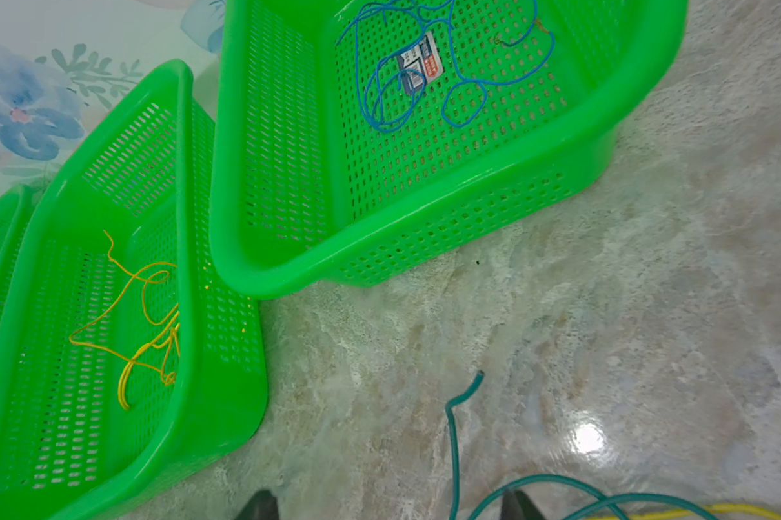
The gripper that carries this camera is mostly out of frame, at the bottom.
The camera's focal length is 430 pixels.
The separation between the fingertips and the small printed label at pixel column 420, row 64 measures 34.6cm.
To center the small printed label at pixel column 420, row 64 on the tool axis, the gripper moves 1.8cm to the right and 6.6cm up.
